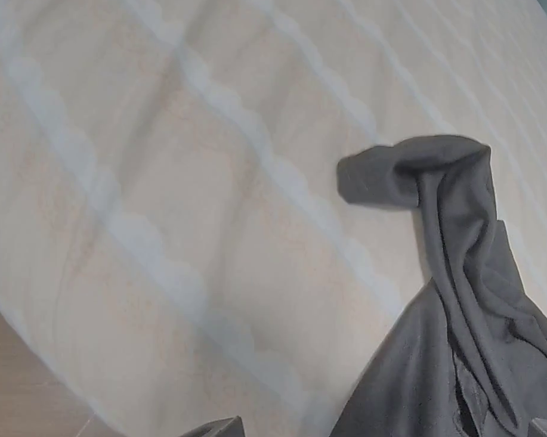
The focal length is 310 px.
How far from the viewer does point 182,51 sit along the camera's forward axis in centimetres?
17.3

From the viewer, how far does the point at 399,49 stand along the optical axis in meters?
0.242

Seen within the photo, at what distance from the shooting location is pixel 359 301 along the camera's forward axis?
0.158 metres

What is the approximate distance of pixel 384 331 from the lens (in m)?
0.156

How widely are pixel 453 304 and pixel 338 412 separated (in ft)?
0.311

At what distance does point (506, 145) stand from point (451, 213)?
7.36 inches

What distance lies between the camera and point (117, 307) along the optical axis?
12.8 centimetres

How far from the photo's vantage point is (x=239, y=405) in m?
0.125

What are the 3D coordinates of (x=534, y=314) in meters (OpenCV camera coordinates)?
(0.193, 0.068, 0.169)

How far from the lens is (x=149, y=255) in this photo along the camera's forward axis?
0.137m

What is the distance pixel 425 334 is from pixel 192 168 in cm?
15.4

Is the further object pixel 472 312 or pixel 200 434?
pixel 472 312

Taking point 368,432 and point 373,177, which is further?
point 373,177

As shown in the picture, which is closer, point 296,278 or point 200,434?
point 200,434

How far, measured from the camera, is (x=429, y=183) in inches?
7.05

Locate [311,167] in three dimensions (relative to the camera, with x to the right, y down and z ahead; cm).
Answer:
(2.0, -2.8, 17.5)

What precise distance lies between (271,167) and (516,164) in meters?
0.276

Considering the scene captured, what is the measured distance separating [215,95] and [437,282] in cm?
16.7

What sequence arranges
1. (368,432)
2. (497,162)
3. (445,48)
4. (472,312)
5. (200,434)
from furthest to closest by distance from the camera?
1. (445,48)
2. (497,162)
3. (472,312)
4. (368,432)
5. (200,434)

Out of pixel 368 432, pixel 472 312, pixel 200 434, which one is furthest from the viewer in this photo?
pixel 472 312

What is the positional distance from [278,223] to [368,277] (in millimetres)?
58

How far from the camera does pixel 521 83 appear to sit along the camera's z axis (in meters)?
0.346

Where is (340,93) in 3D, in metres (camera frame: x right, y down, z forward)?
(0.040, -0.084, 0.201)
